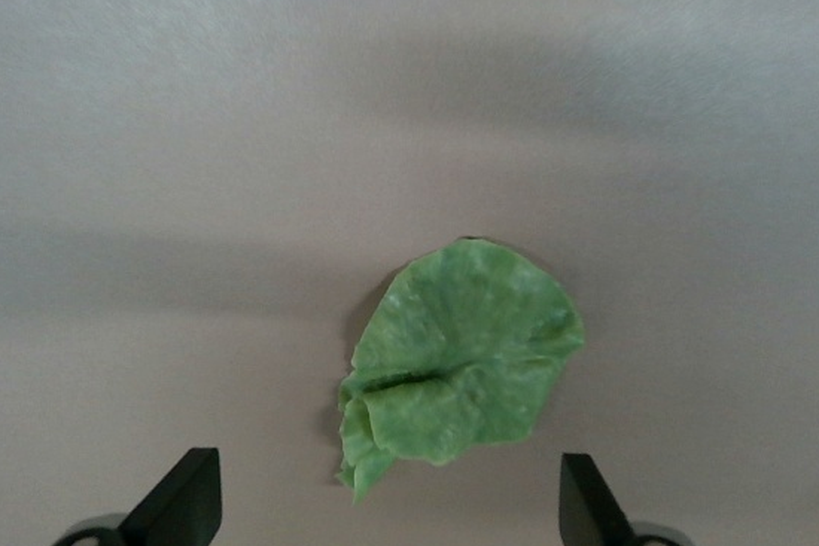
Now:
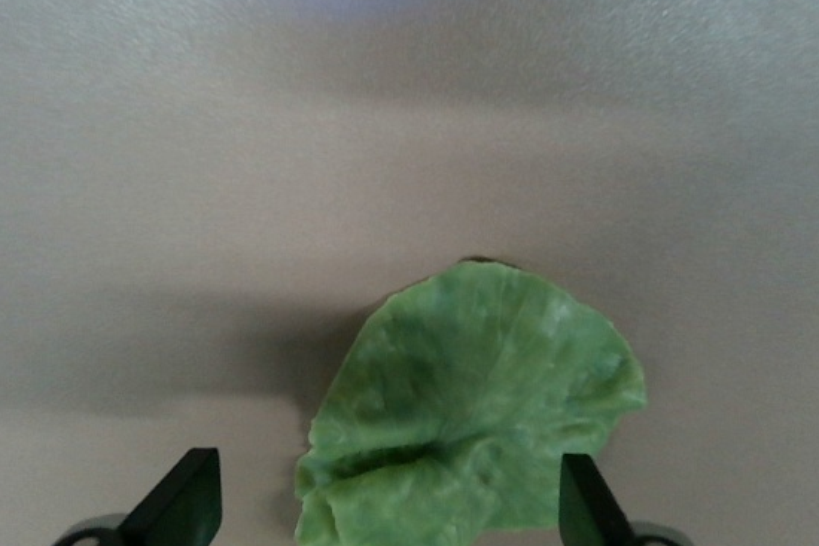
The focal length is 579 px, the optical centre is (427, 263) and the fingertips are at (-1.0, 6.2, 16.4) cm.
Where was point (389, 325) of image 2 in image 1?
[410, 281]
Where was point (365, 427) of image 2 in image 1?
[391, 354]
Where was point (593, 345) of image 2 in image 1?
[546, 300]
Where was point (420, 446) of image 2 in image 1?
[428, 370]
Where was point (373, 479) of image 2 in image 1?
[395, 391]
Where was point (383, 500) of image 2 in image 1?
[402, 403]
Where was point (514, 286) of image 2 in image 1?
[492, 255]
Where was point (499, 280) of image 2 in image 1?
[483, 251]
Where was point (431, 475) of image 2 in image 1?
[435, 388]
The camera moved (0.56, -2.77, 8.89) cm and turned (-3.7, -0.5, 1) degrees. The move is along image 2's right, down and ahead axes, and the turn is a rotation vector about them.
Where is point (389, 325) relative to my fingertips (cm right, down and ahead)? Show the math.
In image 1: (410, 281)
Lens distortion: small
Without the rotation = (410, 281) rotated by (3.7, 0.5, -1) degrees = (415, 244)
Shift in y = 244 - 325 = -81 px
Pixels from centre = 244 - 263 = -19 px
Depth = (focal length * move down - pixels from centre * move ahead) / shift = (579 * (-2.77) - (-19) * 8.89) / (-81) = (-1603.83 - (-168.91)) / (-81) = -1434.92 / (-81) = 17.7 cm
Right of the camera = (x - centre x) * depth / focal length = (389 - 427) * 17.7 / 579 = -1.2 cm
Down from the camera = (y - centre y) * depth / focal length = (325 - 263) * 17.7 / 579 = 1.9 cm
From the fingertips = (right, down, depth) - fingertips = (-1.2, 1.9, 17.7) - (-1.0, 6.2, 16.4) = (-0.2, -4.3, 1.3) cm
Would the fingertips close on that exact spot? no
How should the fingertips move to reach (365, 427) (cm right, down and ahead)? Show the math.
In image 1: (391, 354)
Lens distortion: small
Without the rotation = (391, 354) rotated by (3.7, 0.5, -1) degrees = (398, 317)
Shift in y = 317 - 427 = -110 px
Pixels from centre = 317 - 263 = 54 px
Depth = (focal length * move down - pixels from centre * move ahead) / shift = (579 * (-2.77) - 54 * 8.89) / (-110) = (-1603.83 - 480.06) / (-110) = -2083.89 / (-110) = 18.9 cm
Right of the camera = (x - centre x) * depth / focal length = (365 - 427) * 18.9 / 579 = -2.0 cm
Down from the camera = (y - centre y) * depth / focal length = (427 - 263) * 18.9 / 579 = 5.4 cm
From the fingertips = (right, down, depth) - fingertips = (-2.0, 5.4, 18.9) - (-1.0, 6.2, 16.4) = (-1.0, -0.8, 2.5) cm
Would the fingertips close on that exact spot? no
